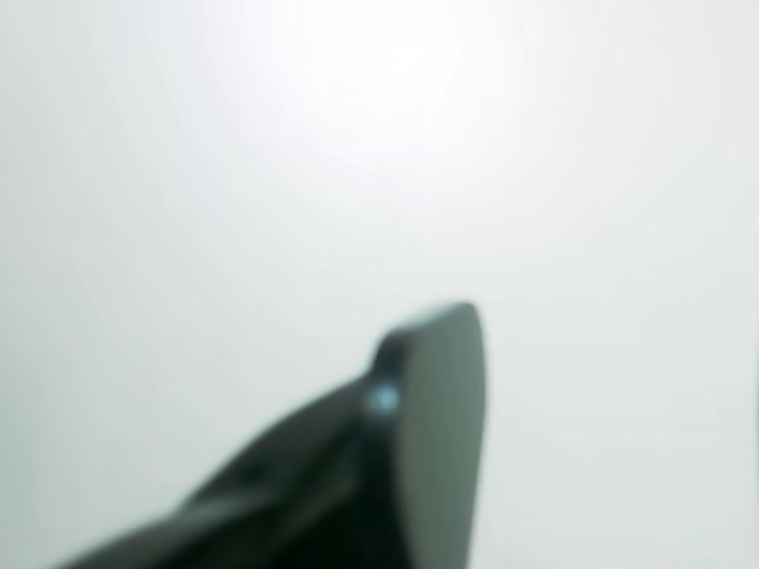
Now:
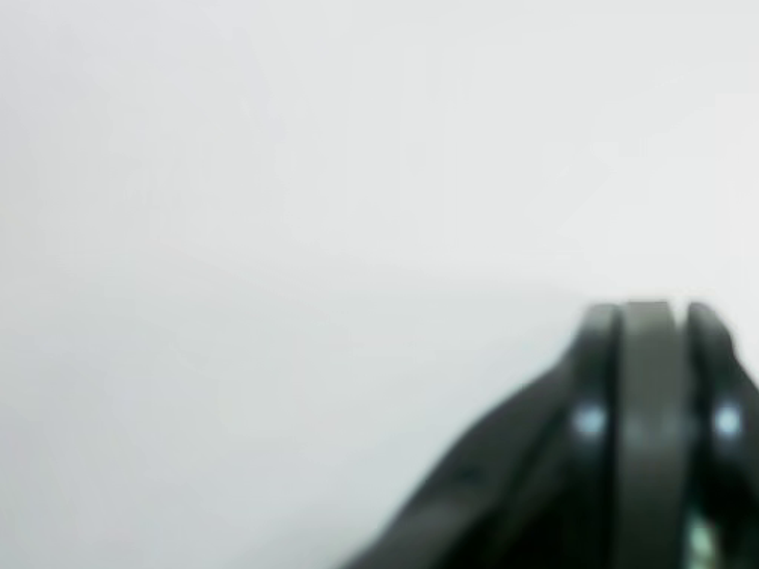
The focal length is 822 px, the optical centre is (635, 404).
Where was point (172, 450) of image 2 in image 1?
[609, 389]
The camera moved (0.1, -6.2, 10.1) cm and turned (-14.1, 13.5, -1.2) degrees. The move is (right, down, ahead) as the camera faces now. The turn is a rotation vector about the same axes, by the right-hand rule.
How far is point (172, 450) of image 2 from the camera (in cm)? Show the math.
In image 1: (609, 389)
Lens distortion: small
Corrected for the turn = (609, 389) rotated by (14.1, -13.5, 1.2) degrees = (407, 173)
Parallax in y = 173 - 450 = -277 px
Pixels from centre = 173 - 404 = -231 px
Depth = (focal length * move down - pixels from centre * move ahead) / parallax = (822 * (-6.2) - (-231) * 10.1) / (-277) = (-5096.4 - (-2333.1)) / (-277) = -2763.3 / (-277) = 10.0 cm
